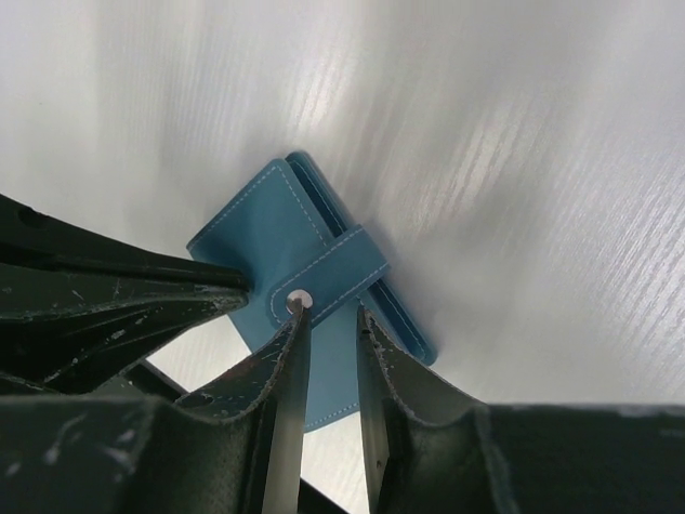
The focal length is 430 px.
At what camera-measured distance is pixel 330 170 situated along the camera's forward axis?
0.173m

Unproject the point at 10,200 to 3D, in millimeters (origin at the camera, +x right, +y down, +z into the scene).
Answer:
(-105, -18, 133)

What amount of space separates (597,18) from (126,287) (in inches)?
6.68

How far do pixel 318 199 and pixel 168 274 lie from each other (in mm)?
65

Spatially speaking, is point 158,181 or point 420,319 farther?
point 158,181

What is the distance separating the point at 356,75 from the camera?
15.9cm

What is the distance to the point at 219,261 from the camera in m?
0.194

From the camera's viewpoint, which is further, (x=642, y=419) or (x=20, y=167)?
(x=20, y=167)

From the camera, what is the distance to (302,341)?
0.119 m

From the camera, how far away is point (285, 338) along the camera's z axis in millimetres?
113

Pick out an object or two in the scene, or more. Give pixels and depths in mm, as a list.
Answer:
- strap (339, 275): 159 mm

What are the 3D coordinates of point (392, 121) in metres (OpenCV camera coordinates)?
(0.018, -0.050, 0.156)

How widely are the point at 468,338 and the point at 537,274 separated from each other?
3.6 cm

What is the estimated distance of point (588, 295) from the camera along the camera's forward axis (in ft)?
0.454

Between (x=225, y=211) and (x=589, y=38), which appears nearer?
(x=589, y=38)

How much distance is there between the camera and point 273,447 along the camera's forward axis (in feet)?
0.224

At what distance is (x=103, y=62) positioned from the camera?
8.74 inches

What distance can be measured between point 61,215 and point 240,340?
157mm
